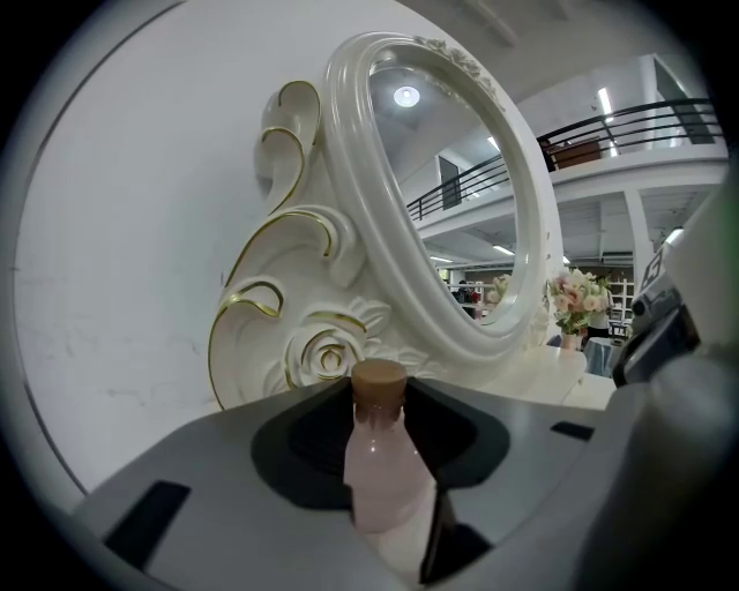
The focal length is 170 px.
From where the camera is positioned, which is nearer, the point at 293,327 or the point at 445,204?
the point at 293,327

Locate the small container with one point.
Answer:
[387, 462]

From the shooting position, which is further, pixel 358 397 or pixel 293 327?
pixel 293 327

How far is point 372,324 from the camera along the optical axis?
138 millimetres

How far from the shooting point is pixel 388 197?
0.12 metres

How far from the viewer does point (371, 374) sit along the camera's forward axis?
9.1 cm

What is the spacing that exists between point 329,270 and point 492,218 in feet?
12.72

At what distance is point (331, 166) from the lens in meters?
0.11

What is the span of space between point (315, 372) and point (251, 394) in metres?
0.05

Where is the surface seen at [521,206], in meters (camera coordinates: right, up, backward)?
(0.381, 0.226, -0.334)

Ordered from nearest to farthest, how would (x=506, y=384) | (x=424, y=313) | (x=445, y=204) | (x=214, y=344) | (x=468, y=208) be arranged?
(x=214, y=344) → (x=424, y=313) → (x=506, y=384) → (x=468, y=208) → (x=445, y=204)

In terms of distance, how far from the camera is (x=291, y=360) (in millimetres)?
104

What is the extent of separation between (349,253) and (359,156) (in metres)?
0.08

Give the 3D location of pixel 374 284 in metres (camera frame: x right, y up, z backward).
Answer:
(0.002, 0.008, -0.136)

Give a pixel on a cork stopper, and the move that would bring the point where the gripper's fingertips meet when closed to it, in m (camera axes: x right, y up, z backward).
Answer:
(379,379), offset (-0.004, 0.008, 0.022)

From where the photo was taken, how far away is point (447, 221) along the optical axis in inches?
139.63

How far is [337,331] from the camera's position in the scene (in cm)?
11.7

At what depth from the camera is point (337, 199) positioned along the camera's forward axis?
11.6 cm

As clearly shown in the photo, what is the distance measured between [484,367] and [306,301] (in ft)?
0.84
